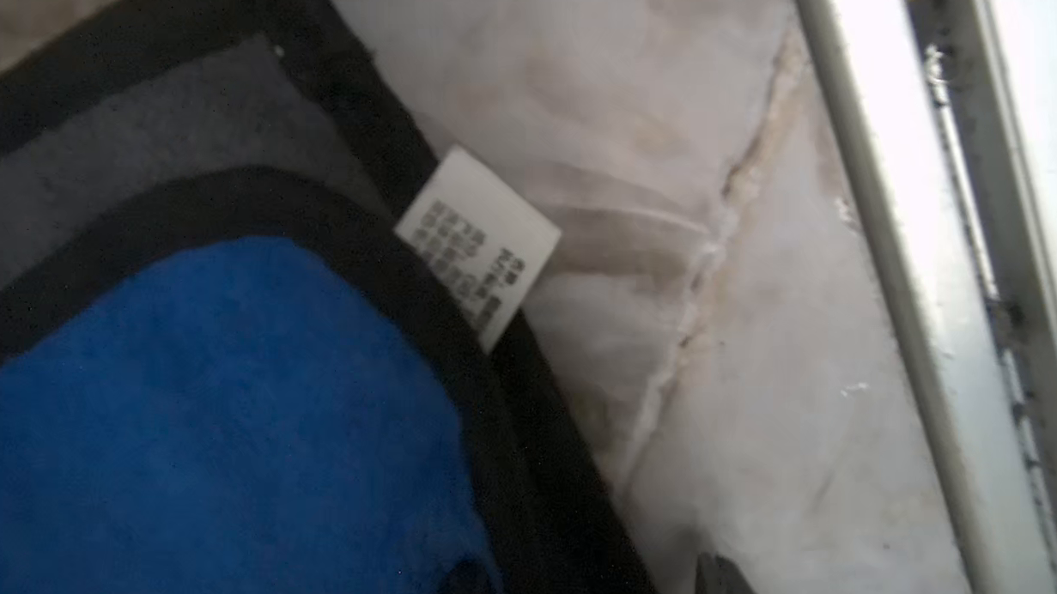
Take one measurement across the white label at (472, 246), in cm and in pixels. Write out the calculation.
True size: about 2.2 cm
Opposite edges: (416, 198), (527, 294)
Apparent size = sqrt((527 - 416)^2 + (294 - 198)^2) = 147 px
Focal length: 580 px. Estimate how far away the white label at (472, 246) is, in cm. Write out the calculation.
Depth = focal length * true size / apparent size = 580 * 2.2 / 147 = 8.7 cm
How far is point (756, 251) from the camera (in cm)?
8.7
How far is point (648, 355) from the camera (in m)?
0.092
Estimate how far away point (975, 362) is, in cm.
8.8
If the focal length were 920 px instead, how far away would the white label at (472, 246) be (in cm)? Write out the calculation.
Depth = focal length * true size / apparent size = 920 * 2.2 / 147 = 13.8 cm
